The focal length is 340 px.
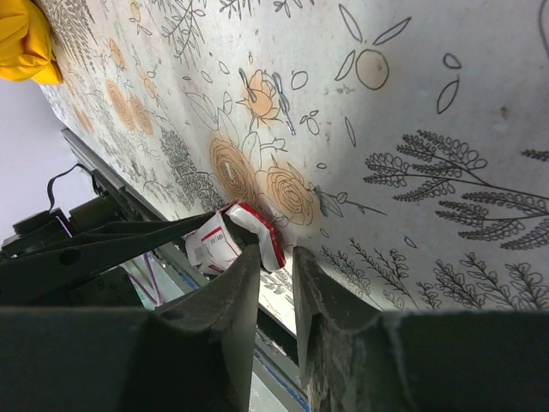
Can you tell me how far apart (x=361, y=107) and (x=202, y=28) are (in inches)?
2.85

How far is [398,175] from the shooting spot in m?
0.09

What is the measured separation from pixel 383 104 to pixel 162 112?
150 millimetres

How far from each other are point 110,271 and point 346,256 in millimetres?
165

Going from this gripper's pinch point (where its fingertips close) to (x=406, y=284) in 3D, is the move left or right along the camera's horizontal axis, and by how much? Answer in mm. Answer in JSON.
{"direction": "right", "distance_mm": 42}

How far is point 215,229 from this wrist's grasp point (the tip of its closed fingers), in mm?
39

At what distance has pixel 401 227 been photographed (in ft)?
0.31

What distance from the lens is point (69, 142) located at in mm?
660

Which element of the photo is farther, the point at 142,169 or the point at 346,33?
the point at 142,169

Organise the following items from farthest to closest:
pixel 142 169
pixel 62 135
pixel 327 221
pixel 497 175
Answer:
1. pixel 62 135
2. pixel 142 169
3. pixel 327 221
4. pixel 497 175

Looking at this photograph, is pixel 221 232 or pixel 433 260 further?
pixel 221 232

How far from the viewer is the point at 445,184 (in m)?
0.08

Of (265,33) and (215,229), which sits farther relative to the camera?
(215,229)

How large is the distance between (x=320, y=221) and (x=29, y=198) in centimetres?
78.0

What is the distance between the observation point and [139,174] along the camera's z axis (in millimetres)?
322

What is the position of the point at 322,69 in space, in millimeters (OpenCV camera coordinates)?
(12, -37, 89)

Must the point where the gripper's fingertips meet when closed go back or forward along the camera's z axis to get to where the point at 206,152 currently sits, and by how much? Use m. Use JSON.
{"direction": "forward", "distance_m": 0.025}

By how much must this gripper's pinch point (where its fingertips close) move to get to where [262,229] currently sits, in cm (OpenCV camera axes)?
(-0.7, -0.9, 0.8)

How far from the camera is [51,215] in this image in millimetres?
435

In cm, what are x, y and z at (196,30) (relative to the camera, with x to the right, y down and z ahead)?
(-3.1, -6.8, 12.5)

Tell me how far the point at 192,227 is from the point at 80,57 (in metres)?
0.19

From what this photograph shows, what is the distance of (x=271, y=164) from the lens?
13.2cm

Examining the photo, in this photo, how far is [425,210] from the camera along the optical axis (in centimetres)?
8.7

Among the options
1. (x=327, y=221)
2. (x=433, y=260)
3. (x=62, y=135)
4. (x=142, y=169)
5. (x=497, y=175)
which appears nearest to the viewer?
(x=497, y=175)

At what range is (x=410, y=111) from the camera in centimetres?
7.6

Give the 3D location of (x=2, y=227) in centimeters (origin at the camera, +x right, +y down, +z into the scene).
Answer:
(-56.5, 3.7, 68.1)

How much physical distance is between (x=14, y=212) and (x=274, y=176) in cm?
77.2
